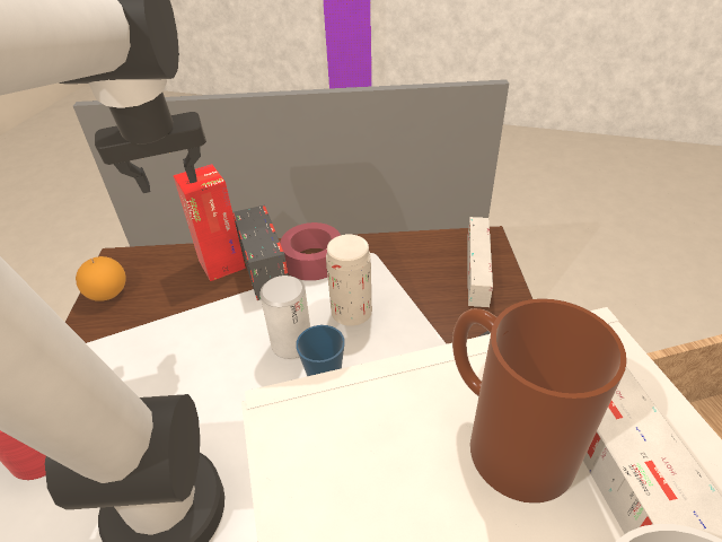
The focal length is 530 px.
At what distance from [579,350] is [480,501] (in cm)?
11.7

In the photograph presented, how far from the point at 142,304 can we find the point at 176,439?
0.462 m

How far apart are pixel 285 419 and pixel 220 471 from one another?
35.7 centimetres

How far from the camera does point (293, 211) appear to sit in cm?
118.2

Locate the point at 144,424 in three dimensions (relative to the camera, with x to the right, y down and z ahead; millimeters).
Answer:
(-203, 144, 501)

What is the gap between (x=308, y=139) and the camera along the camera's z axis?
3.507 ft

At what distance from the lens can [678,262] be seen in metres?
2.226

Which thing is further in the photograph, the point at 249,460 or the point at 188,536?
the point at 188,536

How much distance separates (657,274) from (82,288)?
2107 millimetres

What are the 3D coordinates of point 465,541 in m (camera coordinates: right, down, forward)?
(0.064, 0.166, 0.327)

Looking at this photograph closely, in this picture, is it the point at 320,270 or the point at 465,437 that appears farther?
the point at 320,270

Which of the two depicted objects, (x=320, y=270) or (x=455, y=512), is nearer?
(x=455, y=512)

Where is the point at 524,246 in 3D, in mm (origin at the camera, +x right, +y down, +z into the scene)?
(716, -107, 2337)

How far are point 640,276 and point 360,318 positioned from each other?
1.733 meters

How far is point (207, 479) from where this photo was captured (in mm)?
650

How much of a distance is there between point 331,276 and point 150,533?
40.9 centimetres

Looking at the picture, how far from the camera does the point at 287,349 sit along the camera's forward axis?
81.2cm

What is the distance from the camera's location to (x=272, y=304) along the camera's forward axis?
0.754 m

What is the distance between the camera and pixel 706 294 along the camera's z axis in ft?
6.828

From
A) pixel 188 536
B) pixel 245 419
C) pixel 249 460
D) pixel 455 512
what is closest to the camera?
pixel 455 512

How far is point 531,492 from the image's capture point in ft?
1.100

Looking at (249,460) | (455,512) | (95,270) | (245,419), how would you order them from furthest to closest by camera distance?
(95,270)
(245,419)
(249,460)
(455,512)

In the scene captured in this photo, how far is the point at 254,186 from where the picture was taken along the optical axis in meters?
1.135
